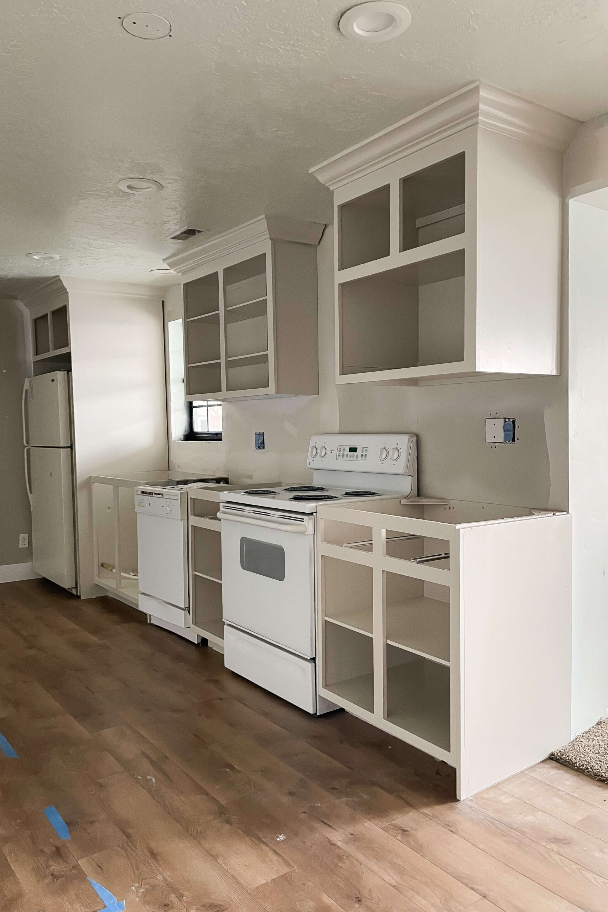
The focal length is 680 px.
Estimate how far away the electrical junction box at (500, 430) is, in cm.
275.4
